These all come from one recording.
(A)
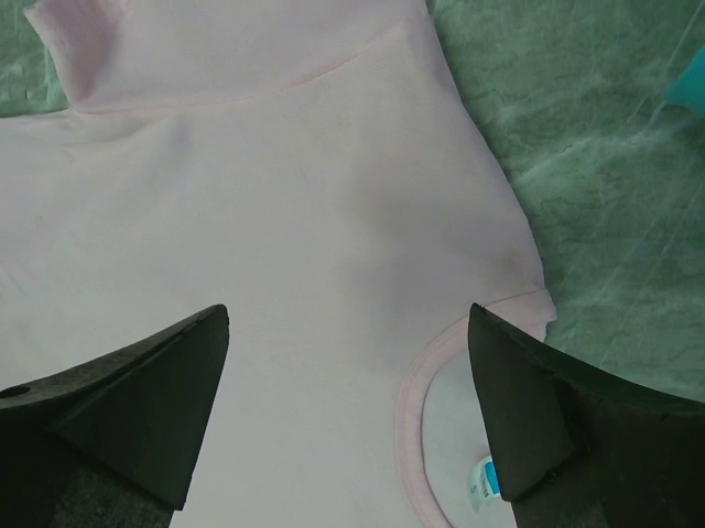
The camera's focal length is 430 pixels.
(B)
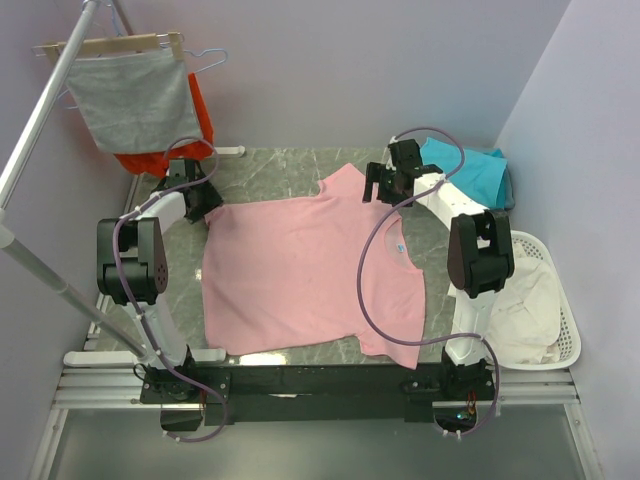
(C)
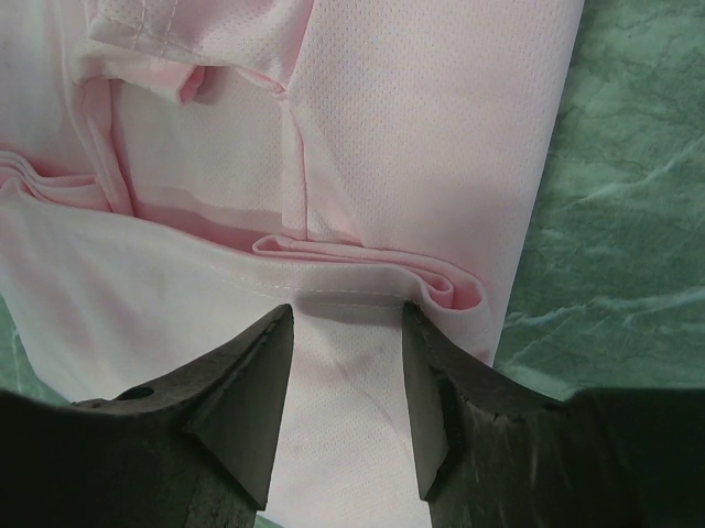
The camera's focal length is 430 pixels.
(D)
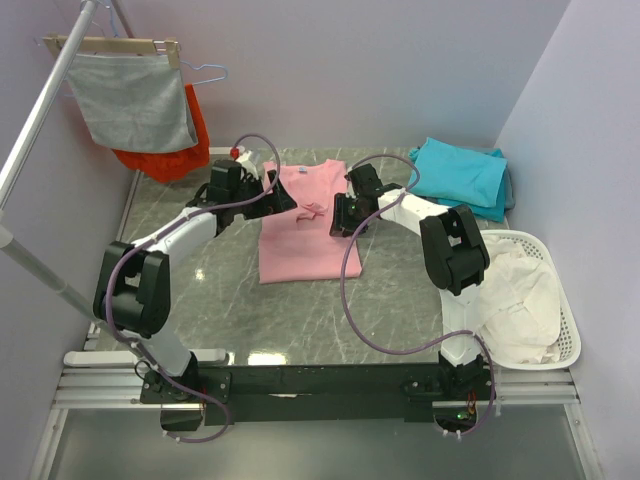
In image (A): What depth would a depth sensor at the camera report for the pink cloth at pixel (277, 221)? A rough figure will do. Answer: About 222 mm.
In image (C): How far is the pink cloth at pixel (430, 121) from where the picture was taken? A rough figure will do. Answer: About 119 mm.
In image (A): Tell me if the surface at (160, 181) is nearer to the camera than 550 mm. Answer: Yes.
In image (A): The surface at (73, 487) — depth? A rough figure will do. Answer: About 71 mm.
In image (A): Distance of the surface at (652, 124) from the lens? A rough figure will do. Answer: About 171 mm.
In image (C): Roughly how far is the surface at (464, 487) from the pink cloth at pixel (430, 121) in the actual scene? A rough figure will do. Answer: About 90 mm.
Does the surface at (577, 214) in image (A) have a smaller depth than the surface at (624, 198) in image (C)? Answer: No.
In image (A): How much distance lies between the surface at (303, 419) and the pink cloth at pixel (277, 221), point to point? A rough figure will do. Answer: About 117 mm.
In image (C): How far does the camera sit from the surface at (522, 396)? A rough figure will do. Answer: About 74 mm.
